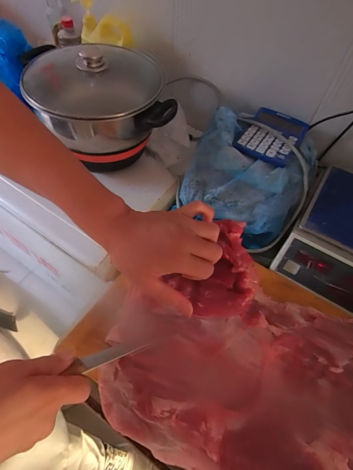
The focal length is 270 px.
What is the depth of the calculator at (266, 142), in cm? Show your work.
Edge pixels: (245, 125), (297, 148)
Real size ≈ 12.3 cm
Size in the image = √((297 - 245)² + (148 - 125)²) = 57 px
Distance = focal length × real size / size in the image = 270 × 12.3 / 57 = 58.3 cm
